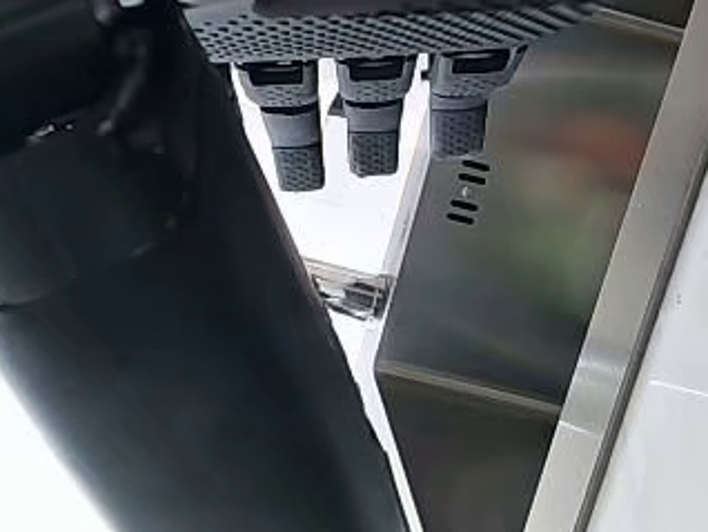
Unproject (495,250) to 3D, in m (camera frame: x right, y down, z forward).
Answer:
(0.098, -0.011, 0.484)

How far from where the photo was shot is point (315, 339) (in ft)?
0.255

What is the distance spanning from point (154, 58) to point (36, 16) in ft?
0.035

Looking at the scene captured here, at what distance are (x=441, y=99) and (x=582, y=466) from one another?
0.110 meters

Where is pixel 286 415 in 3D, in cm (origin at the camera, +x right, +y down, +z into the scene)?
(-0.8, 1.7, 7.5)

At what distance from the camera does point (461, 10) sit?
0.066 metres

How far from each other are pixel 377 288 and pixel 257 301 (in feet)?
1.425

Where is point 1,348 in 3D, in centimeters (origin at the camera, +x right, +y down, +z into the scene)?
(-3.7, 0.9, 6.7)

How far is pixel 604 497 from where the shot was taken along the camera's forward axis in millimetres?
192

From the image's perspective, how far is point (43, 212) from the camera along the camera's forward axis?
59mm

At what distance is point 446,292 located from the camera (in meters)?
0.492

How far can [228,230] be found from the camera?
6.7 cm

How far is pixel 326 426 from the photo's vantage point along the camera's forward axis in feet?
0.259

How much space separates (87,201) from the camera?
0.059 metres

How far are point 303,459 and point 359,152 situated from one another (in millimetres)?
112

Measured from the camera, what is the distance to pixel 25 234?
60 mm
